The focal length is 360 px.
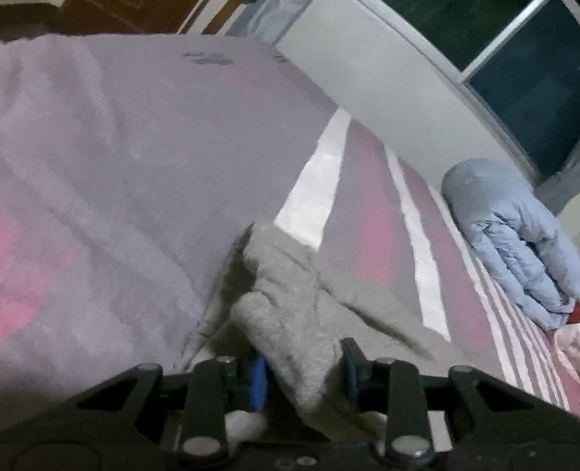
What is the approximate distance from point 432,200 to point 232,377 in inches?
39.75

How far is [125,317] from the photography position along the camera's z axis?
0.159 m

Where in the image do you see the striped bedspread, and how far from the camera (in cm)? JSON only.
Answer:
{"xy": [78, 166], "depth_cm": 20.2}

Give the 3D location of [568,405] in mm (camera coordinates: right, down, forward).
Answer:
(730, 434, 631)

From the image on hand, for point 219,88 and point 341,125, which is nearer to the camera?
point 219,88

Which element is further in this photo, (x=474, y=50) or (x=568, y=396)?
(x=474, y=50)

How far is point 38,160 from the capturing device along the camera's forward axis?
0.179 m

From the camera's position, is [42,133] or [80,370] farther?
[42,133]

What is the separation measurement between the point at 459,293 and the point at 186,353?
498 millimetres

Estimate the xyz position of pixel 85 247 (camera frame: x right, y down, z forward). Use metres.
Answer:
(-0.111, 0.005, 0.168)

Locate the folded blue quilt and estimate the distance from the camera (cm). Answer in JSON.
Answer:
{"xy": [516, 242], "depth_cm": 87.2}

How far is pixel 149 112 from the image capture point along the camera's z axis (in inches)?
12.35

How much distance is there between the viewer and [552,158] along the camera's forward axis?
1605mm

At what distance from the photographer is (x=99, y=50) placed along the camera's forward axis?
0.322 m

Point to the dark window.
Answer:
(497, 18)

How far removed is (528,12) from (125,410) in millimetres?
2123

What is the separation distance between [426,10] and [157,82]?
1.598 metres

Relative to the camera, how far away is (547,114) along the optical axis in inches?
59.00

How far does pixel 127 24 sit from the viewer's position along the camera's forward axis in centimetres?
145.9

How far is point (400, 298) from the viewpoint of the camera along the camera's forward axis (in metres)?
0.381
